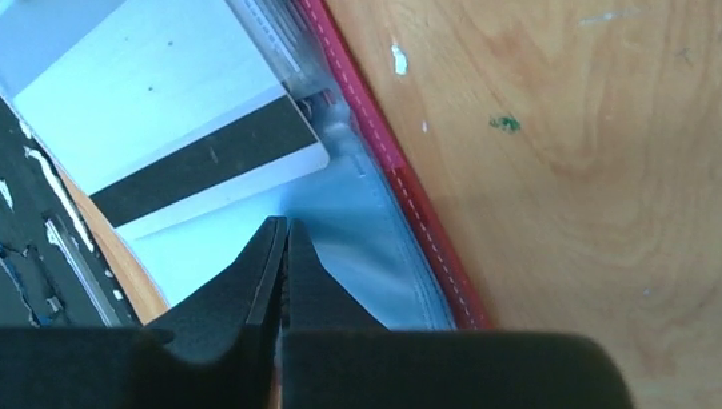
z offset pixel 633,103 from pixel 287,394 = 0.075 m
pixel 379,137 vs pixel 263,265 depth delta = 0.023 m
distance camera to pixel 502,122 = 0.119 m
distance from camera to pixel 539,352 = 0.035 m
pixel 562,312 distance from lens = 0.137 m
